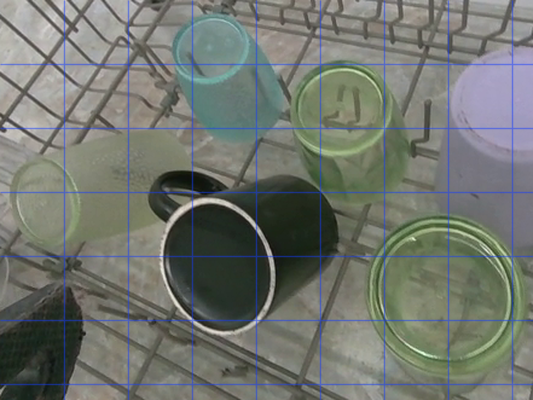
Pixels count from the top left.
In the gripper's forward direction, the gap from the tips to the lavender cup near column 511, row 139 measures 4.7 inches.
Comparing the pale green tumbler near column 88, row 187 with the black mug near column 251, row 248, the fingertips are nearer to the black mug.
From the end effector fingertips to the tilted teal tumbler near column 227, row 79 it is 9.5 inches.
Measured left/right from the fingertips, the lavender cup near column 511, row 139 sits 3.6 inches right.
